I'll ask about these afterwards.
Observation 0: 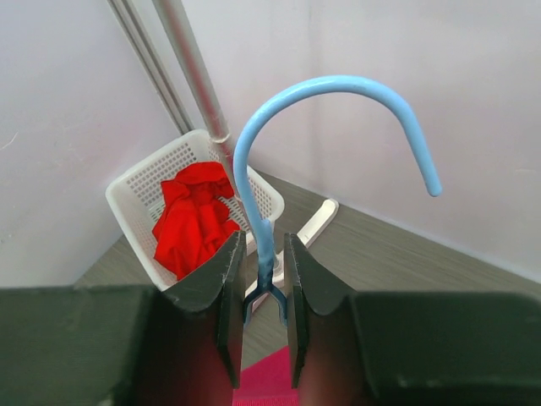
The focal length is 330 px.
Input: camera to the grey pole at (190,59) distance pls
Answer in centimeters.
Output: approximately 26.3 centimeters
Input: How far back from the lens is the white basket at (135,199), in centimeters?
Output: approximately 75.2 centimeters
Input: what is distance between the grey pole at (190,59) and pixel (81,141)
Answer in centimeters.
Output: approximately 48.9 centimeters
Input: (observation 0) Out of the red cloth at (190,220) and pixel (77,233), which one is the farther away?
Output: pixel (77,233)
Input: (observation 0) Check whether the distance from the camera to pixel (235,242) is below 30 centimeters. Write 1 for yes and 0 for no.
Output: 1
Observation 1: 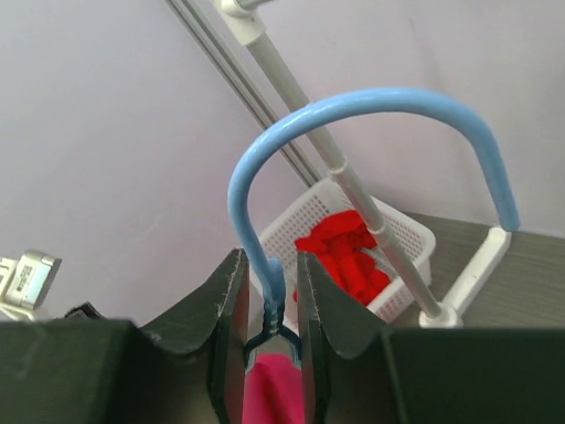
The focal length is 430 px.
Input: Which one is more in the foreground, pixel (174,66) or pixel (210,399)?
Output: pixel (210,399)
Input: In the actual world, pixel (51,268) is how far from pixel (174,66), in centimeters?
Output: approximately 51.2 centimeters
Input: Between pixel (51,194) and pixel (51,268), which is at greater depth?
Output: pixel (51,194)
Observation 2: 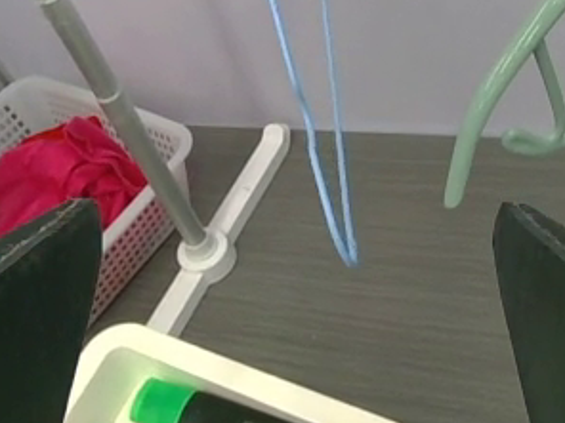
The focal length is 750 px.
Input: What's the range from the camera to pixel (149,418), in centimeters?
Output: approximately 41.4 centimeters
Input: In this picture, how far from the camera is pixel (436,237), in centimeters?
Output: approximately 74.2 centimeters
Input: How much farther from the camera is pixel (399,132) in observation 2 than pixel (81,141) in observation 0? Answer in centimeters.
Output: 20.6 centimeters
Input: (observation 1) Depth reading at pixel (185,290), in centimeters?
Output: approximately 83.3 centimeters
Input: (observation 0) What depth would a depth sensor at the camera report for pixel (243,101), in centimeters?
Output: approximately 63.7 centimeters
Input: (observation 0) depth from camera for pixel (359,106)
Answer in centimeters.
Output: approximately 48.4 centimeters
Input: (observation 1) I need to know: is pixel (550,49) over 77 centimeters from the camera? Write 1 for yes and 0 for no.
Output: 0
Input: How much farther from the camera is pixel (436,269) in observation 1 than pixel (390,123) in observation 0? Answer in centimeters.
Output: 25.9 centimeters
